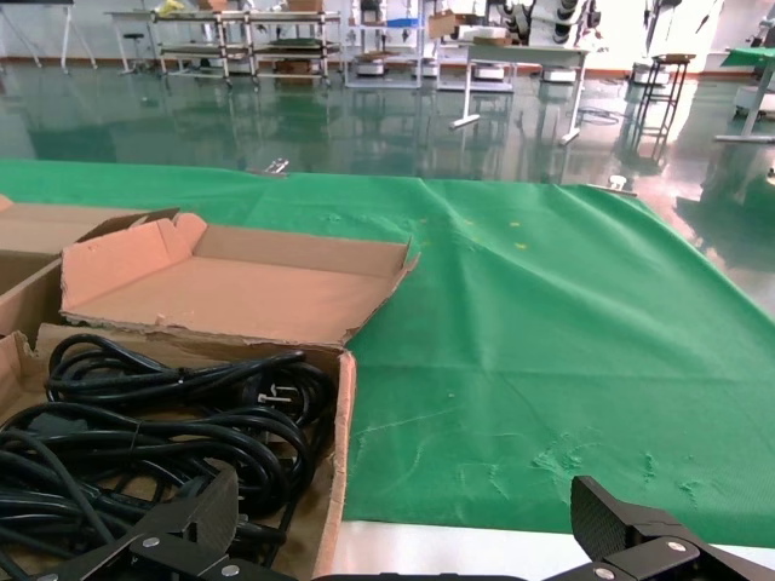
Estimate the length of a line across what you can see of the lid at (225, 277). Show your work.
Physical size ≈ 26.6 cm
Edge pixels: (63, 263), (393, 292)
Size in the image = √((393 − 63)² + (292 − 263)²) = 331 px
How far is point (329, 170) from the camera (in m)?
2.794
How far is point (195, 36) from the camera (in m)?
4.665
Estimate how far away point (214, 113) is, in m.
3.750
